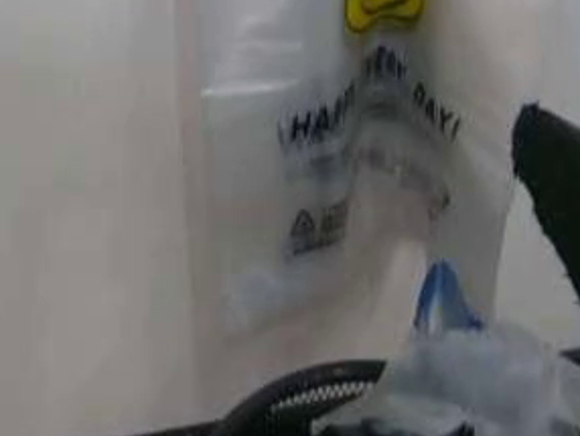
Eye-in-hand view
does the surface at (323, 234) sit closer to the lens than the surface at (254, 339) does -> yep
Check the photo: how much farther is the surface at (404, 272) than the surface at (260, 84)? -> about 201 millimetres
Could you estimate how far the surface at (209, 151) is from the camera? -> about 449 millimetres
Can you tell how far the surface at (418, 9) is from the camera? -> about 487 millimetres
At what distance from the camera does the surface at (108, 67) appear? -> about 455 millimetres
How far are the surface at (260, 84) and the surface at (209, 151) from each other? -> about 48 millimetres
